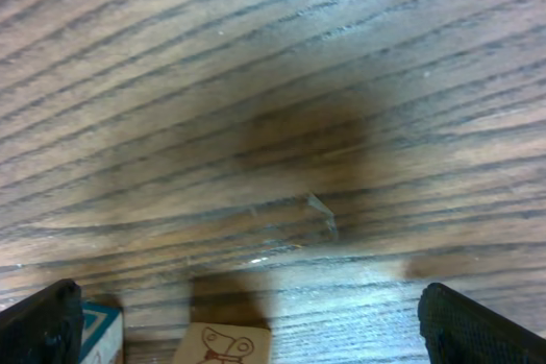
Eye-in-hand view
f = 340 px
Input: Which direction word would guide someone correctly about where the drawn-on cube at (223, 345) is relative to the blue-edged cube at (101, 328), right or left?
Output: right
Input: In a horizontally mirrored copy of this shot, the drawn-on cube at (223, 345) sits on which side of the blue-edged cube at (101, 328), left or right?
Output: left
